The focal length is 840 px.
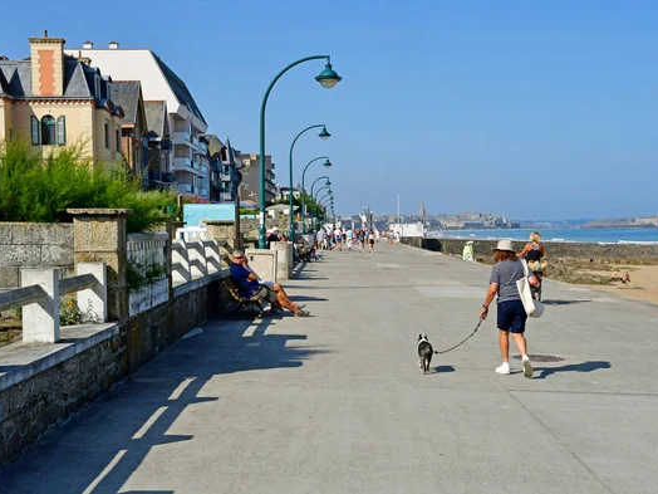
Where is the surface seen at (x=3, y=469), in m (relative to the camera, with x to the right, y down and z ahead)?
(-2.10, 1.43, 5.42)

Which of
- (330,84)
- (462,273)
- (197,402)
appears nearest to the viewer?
(197,402)

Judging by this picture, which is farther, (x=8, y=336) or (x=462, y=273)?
(x=462, y=273)

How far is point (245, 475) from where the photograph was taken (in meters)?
5.43

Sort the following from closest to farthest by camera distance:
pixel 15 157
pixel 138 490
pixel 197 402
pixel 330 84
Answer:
pixel 138 490 < pixel 197 402 < pixel 15 157 < pixel 330 84

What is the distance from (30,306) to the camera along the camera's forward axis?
258 inches

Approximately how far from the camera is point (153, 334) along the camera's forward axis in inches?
392

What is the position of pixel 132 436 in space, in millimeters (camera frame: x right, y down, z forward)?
(-1477, 1426, 6317)

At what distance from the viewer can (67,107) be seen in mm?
44947

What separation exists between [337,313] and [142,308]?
6492mm

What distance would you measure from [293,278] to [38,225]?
16955mm

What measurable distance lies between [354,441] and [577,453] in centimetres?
163

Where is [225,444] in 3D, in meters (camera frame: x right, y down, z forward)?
(-0.76, 1.44, 6.14)

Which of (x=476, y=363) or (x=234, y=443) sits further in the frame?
(x=476, y=363)

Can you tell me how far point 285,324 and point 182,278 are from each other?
2.03 meters

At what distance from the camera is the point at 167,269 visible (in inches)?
422

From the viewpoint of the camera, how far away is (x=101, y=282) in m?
7.97

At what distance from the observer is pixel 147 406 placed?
289 inches

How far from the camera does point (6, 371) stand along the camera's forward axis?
5460 millimetres

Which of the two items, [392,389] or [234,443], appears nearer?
[234,443]

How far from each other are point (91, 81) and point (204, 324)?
1423 inches

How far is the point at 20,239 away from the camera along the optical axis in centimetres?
833

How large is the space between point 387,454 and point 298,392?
2.20 metres
